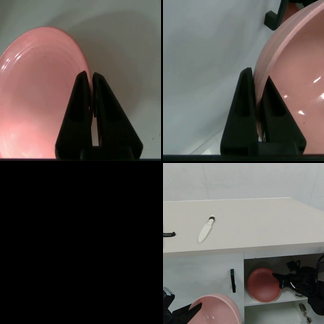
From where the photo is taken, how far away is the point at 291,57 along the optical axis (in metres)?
0.150

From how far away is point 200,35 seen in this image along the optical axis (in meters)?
0.149

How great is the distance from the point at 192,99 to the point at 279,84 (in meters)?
0.141

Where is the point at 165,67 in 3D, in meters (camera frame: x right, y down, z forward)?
(-0.078, -0.013, 0.147)

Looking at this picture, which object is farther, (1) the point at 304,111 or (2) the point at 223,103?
(2) the point at 223,103

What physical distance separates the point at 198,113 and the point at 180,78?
129mm

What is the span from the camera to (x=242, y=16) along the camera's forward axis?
172 millimetres

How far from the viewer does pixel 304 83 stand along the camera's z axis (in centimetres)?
16.7

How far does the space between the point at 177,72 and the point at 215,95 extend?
0.127m

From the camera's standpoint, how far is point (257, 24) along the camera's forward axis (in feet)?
0.675

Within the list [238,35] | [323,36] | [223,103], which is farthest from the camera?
[223,103]

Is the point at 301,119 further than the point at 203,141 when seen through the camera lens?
No

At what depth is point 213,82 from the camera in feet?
0.784

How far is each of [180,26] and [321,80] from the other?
0.510ft

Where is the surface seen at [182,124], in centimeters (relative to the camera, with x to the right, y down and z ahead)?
(-11.3, 8.1, 27.1)

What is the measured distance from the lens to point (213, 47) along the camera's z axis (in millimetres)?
177

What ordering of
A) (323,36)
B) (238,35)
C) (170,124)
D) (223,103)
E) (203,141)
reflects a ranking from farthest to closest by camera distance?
(203,141) → (223,103) → (170,124) → (238,35) → (323,36)

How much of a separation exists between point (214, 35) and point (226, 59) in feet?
0.185

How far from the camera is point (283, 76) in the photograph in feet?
0.511

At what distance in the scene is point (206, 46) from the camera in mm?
167

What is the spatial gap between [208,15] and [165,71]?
7.0 centimetres

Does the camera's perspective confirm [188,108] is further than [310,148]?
Yes

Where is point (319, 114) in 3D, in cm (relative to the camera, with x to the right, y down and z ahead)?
(8.8, 3.9, 16.8)
